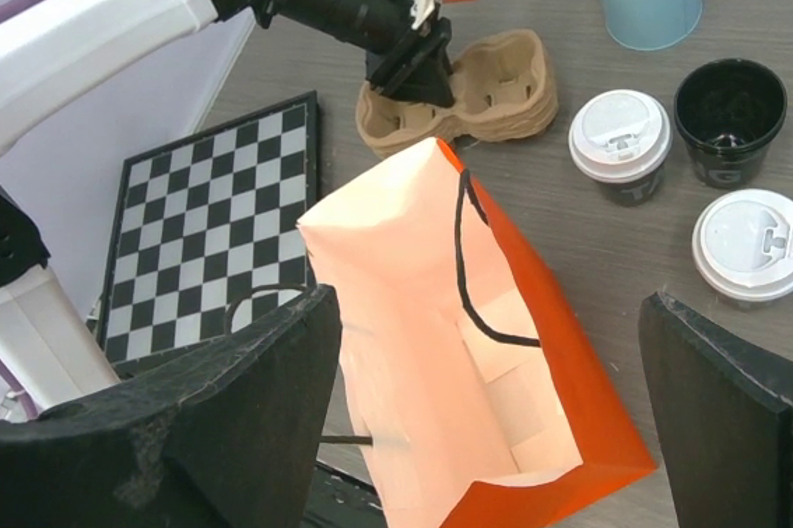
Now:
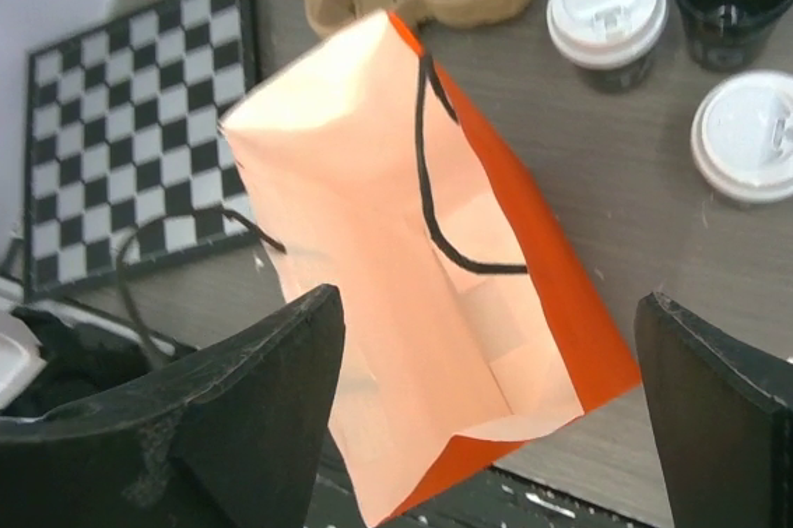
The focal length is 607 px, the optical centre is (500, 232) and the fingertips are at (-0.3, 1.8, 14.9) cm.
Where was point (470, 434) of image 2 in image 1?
[487, 480]
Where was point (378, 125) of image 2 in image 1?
[423, 226]
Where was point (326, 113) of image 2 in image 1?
[381, 215]
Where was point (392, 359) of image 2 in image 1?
[424, 425]
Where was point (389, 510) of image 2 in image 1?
out of view
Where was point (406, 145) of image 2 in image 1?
[446, 245]
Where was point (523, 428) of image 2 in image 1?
[536, 477]
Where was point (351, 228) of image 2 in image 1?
[395, 313]
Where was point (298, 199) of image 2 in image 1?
[354, 286]
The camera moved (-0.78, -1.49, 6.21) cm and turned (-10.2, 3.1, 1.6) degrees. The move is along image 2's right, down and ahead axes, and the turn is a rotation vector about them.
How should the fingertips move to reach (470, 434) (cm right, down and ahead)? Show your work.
Match in image 1: (487, 480)
Lens distortion: small
Without the rotation = (487, 480) rotated by (10.2, -3.1, -1.6) degrees = (461, 362)
Disparity in y = 362 - 434 = -72 px
Pixels from centre = 362 - 232 = 130 px
Depth = (focal length * move down - pixels from centre * move ahead) / disparity = (607 * (-1.49) - 130 * 6.21) / (-72) = (-904.43 - 807.3) / (-72) = -1711.73 / (-72) = 23.8 cm
Right of the camera = (x - centre x) * depth / focal length = (470 - 500) * 23.8 / 607 = -1.2 cm
Down from the camera = (y - centre y) * depth / focal length = (434 - 232) * 23.8 / 607 = 7.9 cm
Offset = (right, down, depth) - fingertips = (-1.2, 7.9, 23.8) - (-0.3, 1.8, 14.9) = (-0.9, 6.1, 8.9) cm
Would closing now pinch that exact spot? no
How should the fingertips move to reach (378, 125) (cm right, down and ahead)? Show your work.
Match in image 1: (423, 226)
Lens distortion: small
Without the rotation = (423, 226) rotated by (10.2, -3.1, -1.6) degrees = (386, 119)
Disparity in x = 386 - 378 = 8 px, too small to triangulate
Depth by eye ~ 35.3 cm
Right of the camera = (x - centre x) * depth / focal length = (378 - 500) * 35.3 / 607 = -7.1 cm
Down from the camera = (y - centre y) * depth / focal length = (125 - 232) * 35.3 / 607 = -6.2 cm
Offset = (right, down, depth) - fingertips = (-7.1, -6.2, 35.3) - (-0.3, 1.8, 14.9) = (-6.8, -8.0, 20.4) cm
Would closing now pinch that exact spot? no
